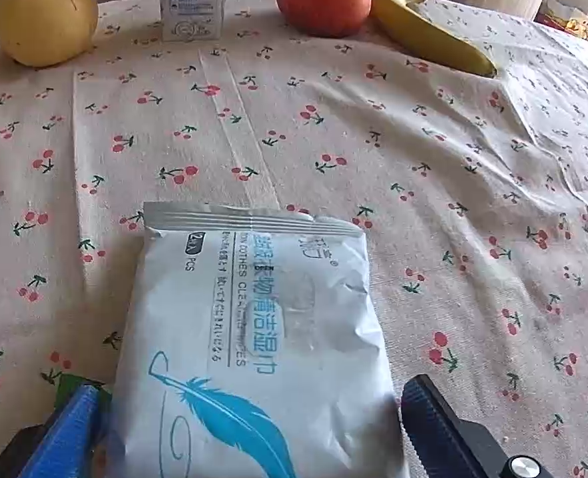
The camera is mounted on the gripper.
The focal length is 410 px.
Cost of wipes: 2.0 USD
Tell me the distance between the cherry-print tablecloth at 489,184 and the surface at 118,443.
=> ~8.7 in.
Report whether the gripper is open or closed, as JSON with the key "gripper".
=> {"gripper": "open"}
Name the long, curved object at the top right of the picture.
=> It is a yellow banana.
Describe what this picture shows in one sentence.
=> A white packet with a blue feather design lies between the gripper's fingers on a cherry-print tablecloth, with fruit and a small box along the far side.
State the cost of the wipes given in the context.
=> 2.0 USD
